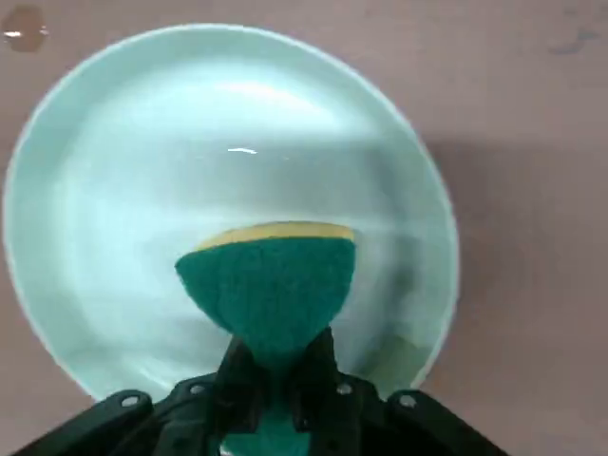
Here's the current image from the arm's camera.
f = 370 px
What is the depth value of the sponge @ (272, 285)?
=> Close to 121 mm.
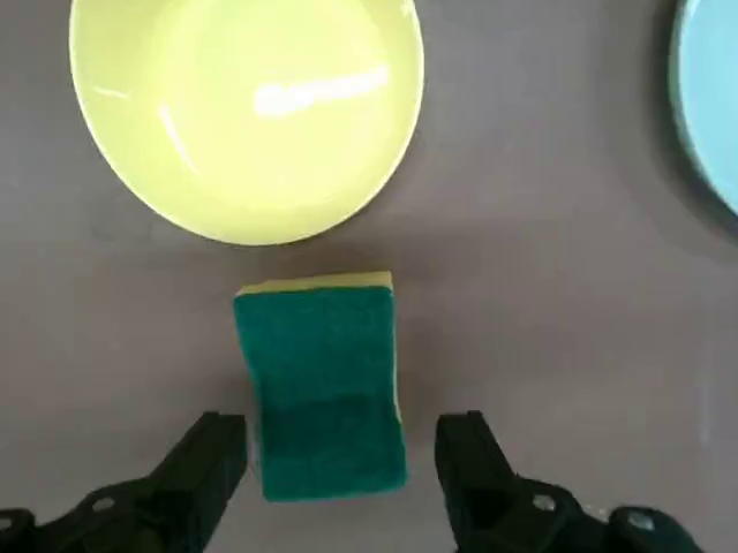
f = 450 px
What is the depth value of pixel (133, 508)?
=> Close to 90 mm.
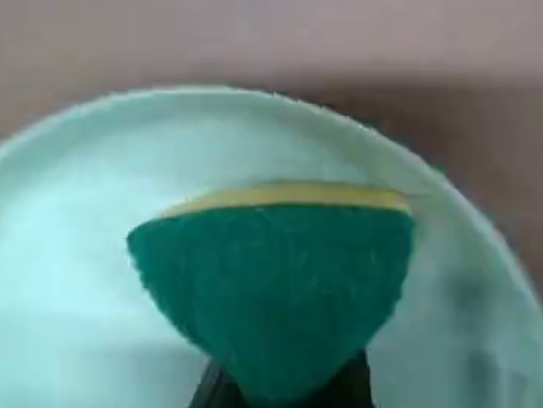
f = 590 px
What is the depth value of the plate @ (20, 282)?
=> Close to 179 mm.
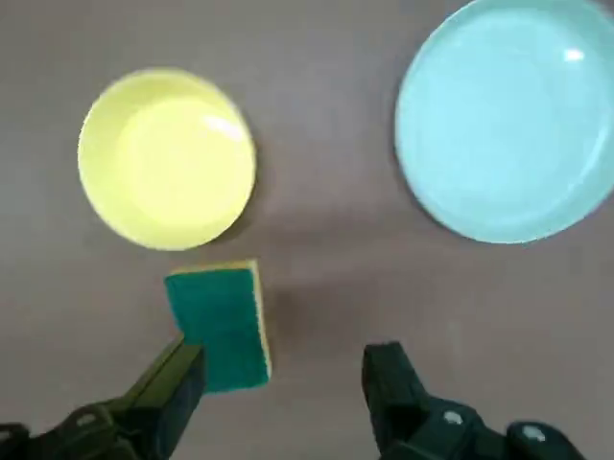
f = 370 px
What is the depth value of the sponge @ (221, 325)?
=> Close to 285 mm.
